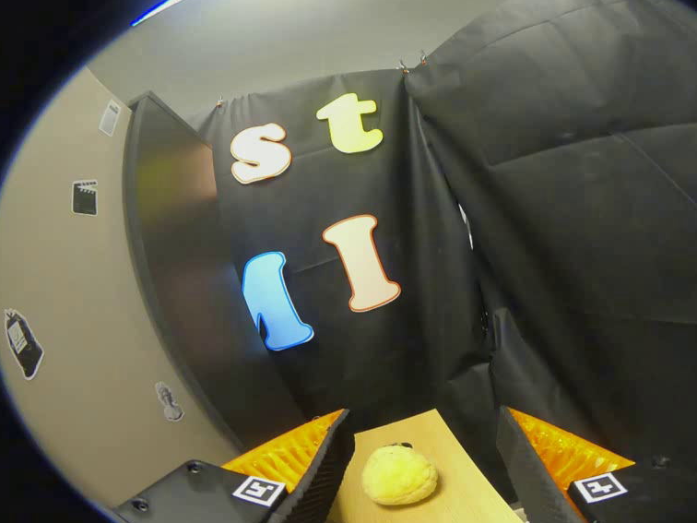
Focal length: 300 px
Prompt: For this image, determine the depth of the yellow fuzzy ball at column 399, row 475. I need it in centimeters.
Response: 42.5

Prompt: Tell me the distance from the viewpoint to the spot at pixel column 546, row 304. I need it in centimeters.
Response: 50.9

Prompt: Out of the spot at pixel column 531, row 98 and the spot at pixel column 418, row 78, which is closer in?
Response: spot at pixel column 531, row 98

